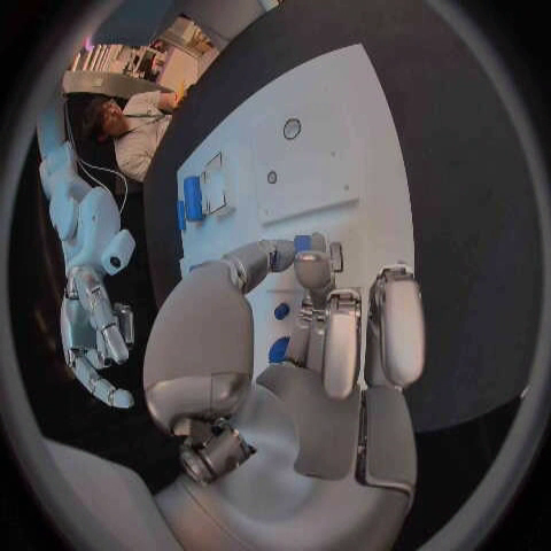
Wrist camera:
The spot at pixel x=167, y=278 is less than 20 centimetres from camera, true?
No

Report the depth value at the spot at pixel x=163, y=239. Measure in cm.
34.6 centimetres

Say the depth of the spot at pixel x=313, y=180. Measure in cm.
14.5 centimetres

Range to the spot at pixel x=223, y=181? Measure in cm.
19.1 centimetres

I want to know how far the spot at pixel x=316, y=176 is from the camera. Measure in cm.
14.4 centimetres

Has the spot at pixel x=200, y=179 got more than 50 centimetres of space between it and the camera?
No

